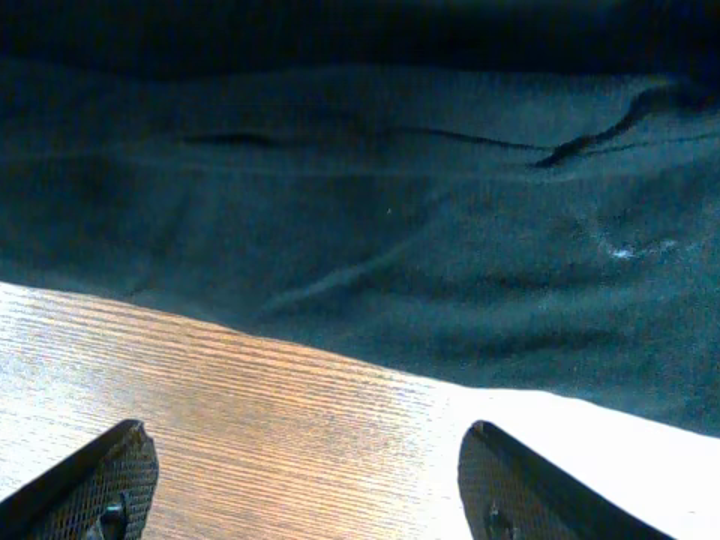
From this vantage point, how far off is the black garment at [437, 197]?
Around 4.6 in.
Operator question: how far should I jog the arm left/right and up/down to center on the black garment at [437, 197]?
1.3 in to the right and 1.5 in up.
